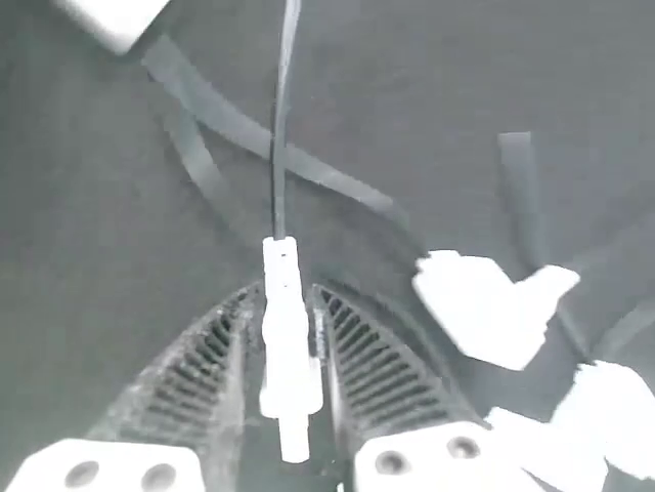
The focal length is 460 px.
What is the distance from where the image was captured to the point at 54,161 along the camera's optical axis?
156 mm

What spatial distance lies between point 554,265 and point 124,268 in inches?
7.47

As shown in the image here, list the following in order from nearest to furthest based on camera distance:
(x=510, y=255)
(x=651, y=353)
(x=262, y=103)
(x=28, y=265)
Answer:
1. (x=28, y=265)
2. (x=262, y=103)
3. (x=510, y=255)
4. (x=651, y=353)

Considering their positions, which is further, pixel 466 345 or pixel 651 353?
pixel 651 353

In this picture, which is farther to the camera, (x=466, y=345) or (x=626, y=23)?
(x=626, y=23)

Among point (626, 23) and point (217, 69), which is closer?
point (217, 69)

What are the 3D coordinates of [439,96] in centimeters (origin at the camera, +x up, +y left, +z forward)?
(6.1, -5.0, 19.9)

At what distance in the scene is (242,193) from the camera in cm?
17.6

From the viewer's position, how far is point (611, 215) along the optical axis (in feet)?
0.762

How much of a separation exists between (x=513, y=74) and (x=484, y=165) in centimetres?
4.3

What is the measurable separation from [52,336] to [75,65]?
0.092m

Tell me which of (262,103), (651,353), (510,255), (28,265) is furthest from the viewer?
(651,353)

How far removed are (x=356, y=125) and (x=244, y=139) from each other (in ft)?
0.151

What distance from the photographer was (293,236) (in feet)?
0.599

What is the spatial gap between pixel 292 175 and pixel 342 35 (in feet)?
0.193

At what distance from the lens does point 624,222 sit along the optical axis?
0.235 m

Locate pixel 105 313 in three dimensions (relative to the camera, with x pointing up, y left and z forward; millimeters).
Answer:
(-26, 76, 164)

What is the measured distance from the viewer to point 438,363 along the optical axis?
20.6cm

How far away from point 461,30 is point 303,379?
0.162 m

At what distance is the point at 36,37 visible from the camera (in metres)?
0.152

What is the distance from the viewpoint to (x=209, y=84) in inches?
6.67

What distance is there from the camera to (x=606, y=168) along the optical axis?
0.229 m

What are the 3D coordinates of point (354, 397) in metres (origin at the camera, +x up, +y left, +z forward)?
(-0.031, -0.006, 0.092)
